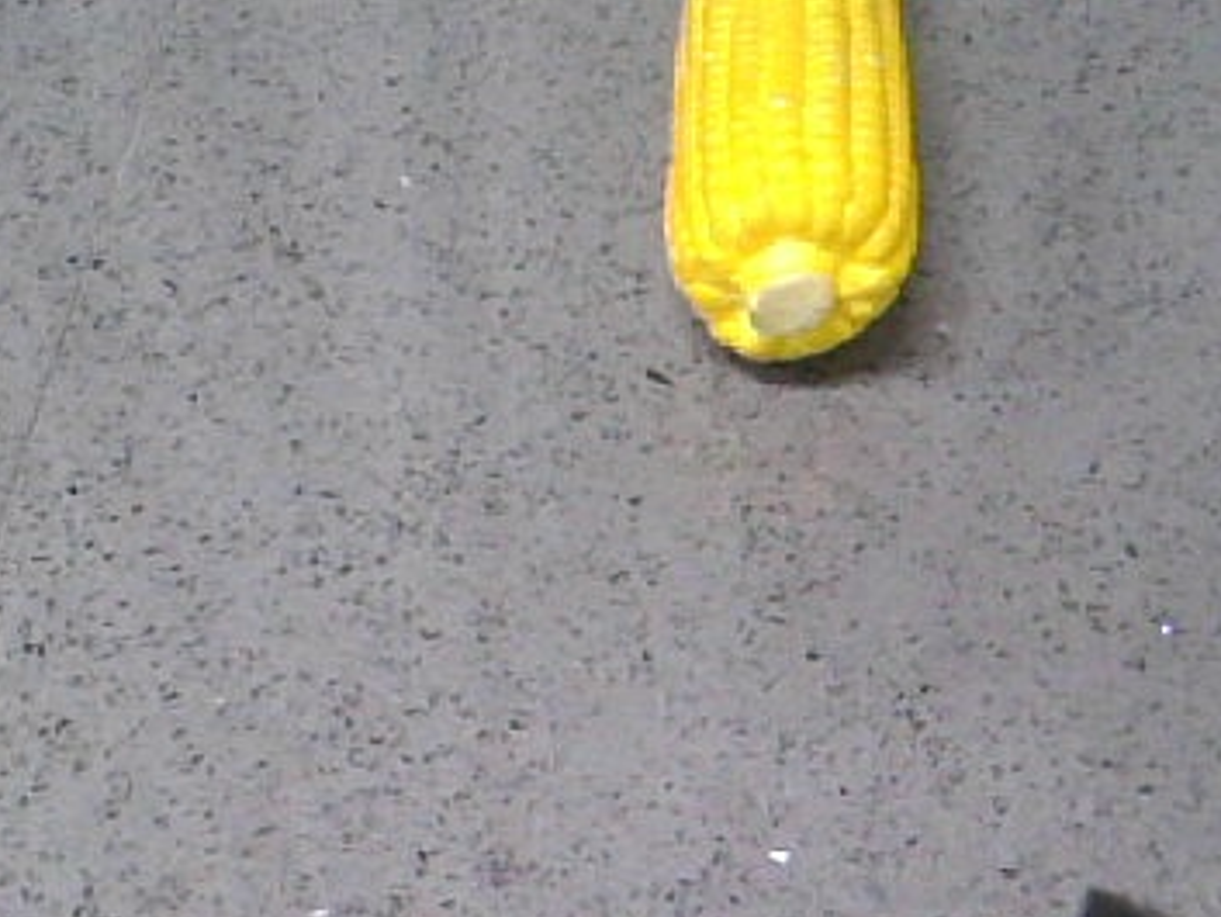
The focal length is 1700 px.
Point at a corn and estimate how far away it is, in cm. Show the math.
Pixel: (793, 185)
Opposite edges: (676, 95), (911, 95)
Span in pixels = 911 - 676 = 235 px
Real span ≈ 4.8 cm
Depth = focal length × real span / span in pixels = 1700 × 4.8 / 235 = 34.7 cm
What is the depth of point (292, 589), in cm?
31.7
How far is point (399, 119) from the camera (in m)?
0.395
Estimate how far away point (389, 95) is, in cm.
40.0
